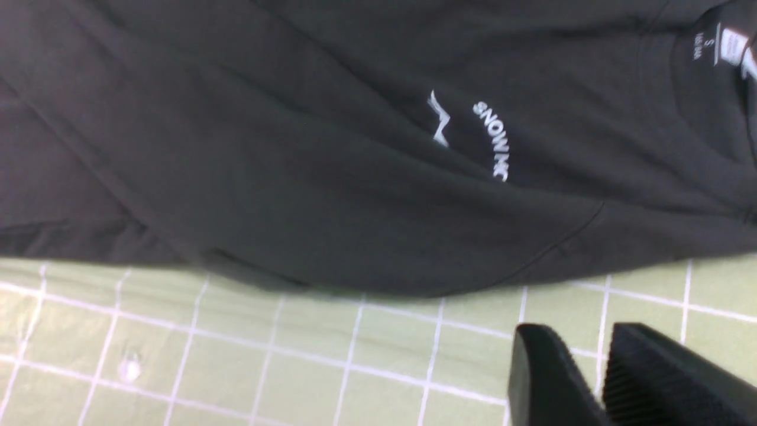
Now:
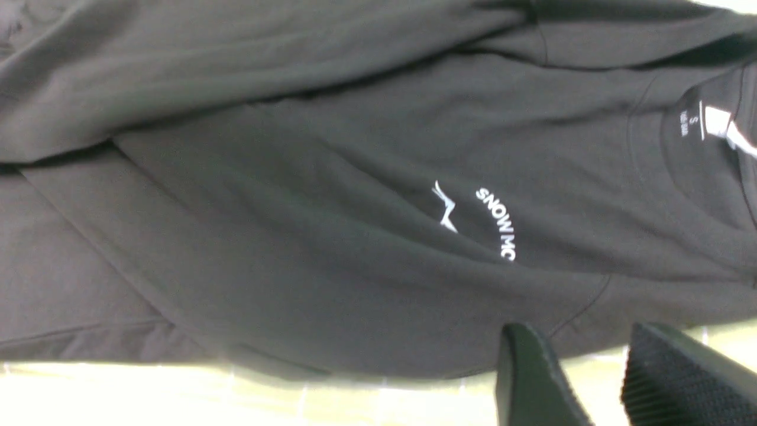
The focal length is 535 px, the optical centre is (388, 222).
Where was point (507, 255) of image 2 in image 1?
[499, 176]
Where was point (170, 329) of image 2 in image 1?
[142, 231]
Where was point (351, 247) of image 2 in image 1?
[337, 157]
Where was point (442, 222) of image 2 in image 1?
[435, 136]
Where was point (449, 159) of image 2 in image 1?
[447, 68]
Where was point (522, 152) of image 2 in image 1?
[525, 66]
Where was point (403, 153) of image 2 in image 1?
[398, 58]
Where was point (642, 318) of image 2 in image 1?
[632, 247]
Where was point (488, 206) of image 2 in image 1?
[485, 121]
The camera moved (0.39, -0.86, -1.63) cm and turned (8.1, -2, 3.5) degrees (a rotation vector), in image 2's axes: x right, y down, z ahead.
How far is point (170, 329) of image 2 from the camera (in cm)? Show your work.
Match in image 1: (142, 231)
Lens distortion: small
Without the rotation = (142, 231) rotated by (-8.1, 2, -3.5) degrees = (164, 321)
Shift in y = 321 - 329 = -8 px, too small to triangulate
Estimated depth: about 35.0 cm
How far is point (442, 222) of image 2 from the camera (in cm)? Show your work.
Match in image 1: (435, 136)
Lens distortion: small
Without the rotation = (435, 136) rotated by (-8.1, 2, -3.5) degrees = (450, 209)
Shift in y = 209 - 222 = -13 px
Pixels from centre = 209 - 222 = -13 px
Depth = (focal length * move down - pixels from centre * move ahead) / shift = (535 * (-0.86) - (-13) * (-1.63)) / (-13) = (-460.1 - 21.19) / (-13) = -481.29 / (-13) = 37.0 cm
